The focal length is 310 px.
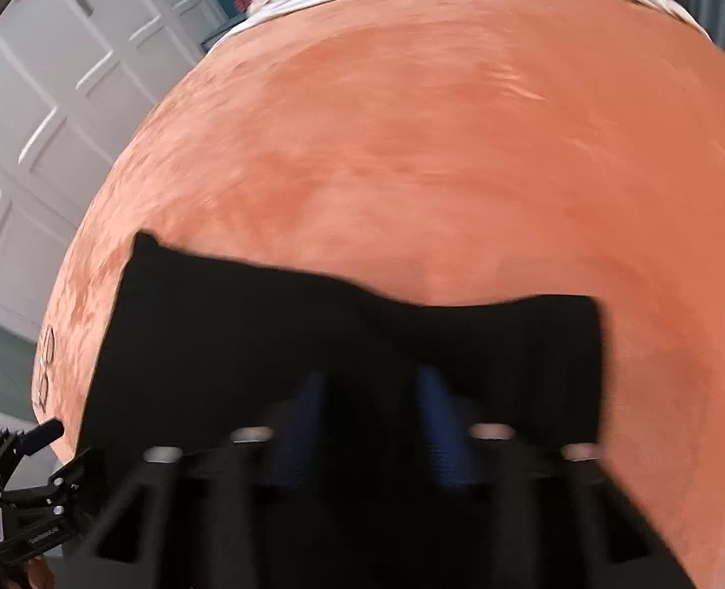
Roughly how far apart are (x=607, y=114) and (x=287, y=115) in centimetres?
36.6

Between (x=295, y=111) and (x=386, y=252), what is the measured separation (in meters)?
0.26

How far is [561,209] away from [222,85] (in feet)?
2.12

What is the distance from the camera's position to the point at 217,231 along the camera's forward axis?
0.898ft

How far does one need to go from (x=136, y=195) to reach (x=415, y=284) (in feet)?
1.60

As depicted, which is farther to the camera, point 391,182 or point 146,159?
point 146,159

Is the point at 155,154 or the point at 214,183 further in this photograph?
the point at 155,154

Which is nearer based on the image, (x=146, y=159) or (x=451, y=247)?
(x=451, y=247)

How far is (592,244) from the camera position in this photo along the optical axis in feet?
0.54

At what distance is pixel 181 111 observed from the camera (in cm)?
51.2

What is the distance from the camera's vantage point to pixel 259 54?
1.713 feet

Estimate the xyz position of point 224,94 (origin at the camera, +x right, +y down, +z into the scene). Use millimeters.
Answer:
(-263, -375, 455)

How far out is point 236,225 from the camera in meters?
0.27

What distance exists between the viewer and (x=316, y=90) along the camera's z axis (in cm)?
34.0

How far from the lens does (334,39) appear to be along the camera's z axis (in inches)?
16.83

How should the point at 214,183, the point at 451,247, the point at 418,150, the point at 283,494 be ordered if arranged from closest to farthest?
the point at 283,494 < the point at 451,247 < the point at 418,150 < the point at 214,183

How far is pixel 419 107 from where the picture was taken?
0.27m

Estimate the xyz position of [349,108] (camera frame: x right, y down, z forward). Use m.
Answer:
(-0.016, -0.204, 0.297)

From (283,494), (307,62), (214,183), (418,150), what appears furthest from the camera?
(307,62)

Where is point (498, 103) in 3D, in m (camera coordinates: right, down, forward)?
(0.130, -0.186, 0.240)

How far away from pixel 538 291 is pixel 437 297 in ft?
0.21

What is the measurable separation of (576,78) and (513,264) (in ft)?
0.95

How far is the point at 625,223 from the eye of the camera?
0.527 ft
